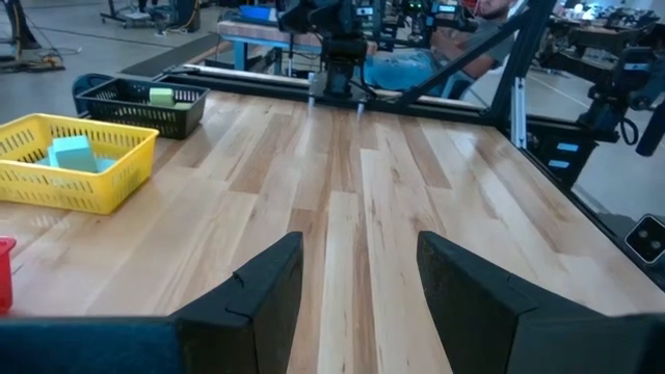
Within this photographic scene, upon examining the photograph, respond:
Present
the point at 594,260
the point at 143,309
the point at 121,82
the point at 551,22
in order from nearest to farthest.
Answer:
the point at 143,309
the point at 594,260
the point at 121,82
the point at 551,22

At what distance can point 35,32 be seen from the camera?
4.208 m

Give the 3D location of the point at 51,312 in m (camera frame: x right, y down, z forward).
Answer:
(-0.211, 0.091, 0.248)

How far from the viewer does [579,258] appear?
0.388 m

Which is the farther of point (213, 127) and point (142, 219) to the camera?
point (213, 127)

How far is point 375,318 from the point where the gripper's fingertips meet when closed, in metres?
0.195

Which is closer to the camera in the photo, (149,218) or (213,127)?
(149,218)

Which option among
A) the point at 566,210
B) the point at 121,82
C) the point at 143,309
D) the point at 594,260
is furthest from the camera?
the point at 121,82

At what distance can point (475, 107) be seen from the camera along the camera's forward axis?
79.4 centimetres

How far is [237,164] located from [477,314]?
438 mm

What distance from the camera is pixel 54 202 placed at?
0.338 metres

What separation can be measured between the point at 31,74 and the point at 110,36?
5.688 feet

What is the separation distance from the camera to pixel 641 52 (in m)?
0.662

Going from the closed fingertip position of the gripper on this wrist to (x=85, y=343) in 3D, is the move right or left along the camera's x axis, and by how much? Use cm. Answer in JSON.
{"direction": "left", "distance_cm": 3.7}

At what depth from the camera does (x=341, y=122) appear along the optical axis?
66.6cm

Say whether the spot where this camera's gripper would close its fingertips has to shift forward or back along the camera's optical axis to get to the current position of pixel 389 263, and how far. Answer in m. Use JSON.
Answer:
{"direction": "forward", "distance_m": 0.232}

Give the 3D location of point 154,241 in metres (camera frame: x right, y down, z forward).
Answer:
(-0.174, 0.050, 0.323)

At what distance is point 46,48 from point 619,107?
197.93 inches

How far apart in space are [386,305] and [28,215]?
36.0cm

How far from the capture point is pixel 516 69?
703 millimetres

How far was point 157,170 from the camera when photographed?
1.415ft

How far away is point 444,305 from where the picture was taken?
0.284ft

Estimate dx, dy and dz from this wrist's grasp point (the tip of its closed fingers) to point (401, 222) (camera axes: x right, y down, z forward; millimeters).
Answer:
(70, 20, 294)

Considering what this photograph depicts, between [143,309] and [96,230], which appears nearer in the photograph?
[143,309]

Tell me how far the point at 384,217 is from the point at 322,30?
0.399 m

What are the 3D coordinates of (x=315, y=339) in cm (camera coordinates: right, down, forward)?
(-1.5, 11.4, 25.7)

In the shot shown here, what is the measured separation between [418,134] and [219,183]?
39.9 cm
